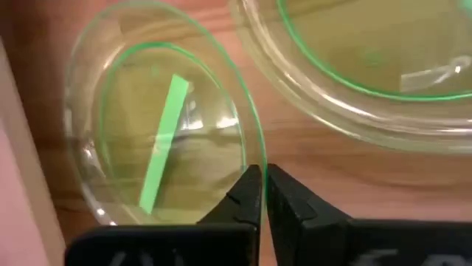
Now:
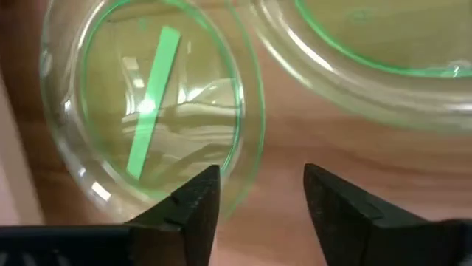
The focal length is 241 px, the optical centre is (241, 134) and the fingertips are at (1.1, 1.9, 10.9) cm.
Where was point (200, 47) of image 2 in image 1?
[204, 87]
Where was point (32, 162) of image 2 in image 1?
[52, 193]
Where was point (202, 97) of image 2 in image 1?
[208, 131]
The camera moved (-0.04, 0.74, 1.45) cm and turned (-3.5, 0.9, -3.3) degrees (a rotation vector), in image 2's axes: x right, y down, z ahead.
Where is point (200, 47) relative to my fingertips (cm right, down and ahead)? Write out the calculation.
Same point in image 1: (204, 87)
Lens distortion: small
Without the rotation = (204, 87) rotated by (3.5, -0.9, 3.3) degrees = (203, 69)
Parallax in y = 69 − 47 = 22 px
Pixels from centre = 69 − 134 = -65 px
Depth = (focal length × move down − pixels from centre × move ahead) ÷ parallax = (241 × 0.74 − (-65) × 1.45) ÷ 22 = (178.34 − (-94.25)) ÷ 22 = 272.59 ÷ 22 = 12.4 cm
Right of the camera = (x − centre x) × depth ÷ focal length = (200 − 241) × 12.4 ÷ 241 = -2.1 cm
Down from the camera = (y − centre y) × depth ÷ focal length = (47 − 134) × 12.4 ÷ 241 = -4.5 cm
Offset = (right, down, depth) − fingertips = (-2.1, -4.5, 12.4) − (1.1, 1.9, 10.9) = (-3.2, -6.4, 1.5) cm
Between the fingers? no
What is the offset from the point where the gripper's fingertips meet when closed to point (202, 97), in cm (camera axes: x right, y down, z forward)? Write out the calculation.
Same point in image 1: (208, 131)
Lens distortion: small
Without the rotation = (208, 131) rotated by (3.5, -0.9, 3.3) degrees = (205, 114)
Parallax in y = 114 − 97 = 17 px
Pixels from centre = 114 − 134 = -20 px
Depth = (focal length × move down − pixels from centre × move ahead) ÷ parallax = (241 × 0.74 − (-20) × 1.45) ÷ 17 = (178.34 − (-29)) ÷ 17 = 207.34 ÷ 17 = 12.2 cm
Right of the camera = (x − centre x) × depth ÷ focal length = (202 − 241) × 12.2 ÷ 241 = -2.0 cm
Down from the camera = (y − centre y) × depth ÷ focal length = (97 − 134) × 12.2 ÷ 241 = -1.9 cm
Offset = (right, down, depth) − fingertips = (-2.0, -1.9, 12.2) − (1.1, 1.9, 10.9) = (-3.1, -3.8, 1.3) cm
Between the fingers? no
